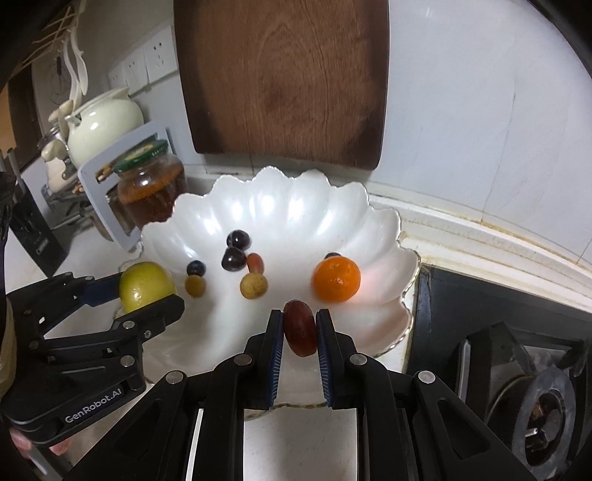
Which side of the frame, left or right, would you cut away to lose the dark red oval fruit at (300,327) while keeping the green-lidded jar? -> right
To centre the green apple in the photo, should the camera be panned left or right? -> left
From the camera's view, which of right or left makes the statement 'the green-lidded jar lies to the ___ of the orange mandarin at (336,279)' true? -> left
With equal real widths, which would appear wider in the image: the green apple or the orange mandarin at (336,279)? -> the green apple
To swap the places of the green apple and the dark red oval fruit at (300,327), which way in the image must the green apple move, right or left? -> right
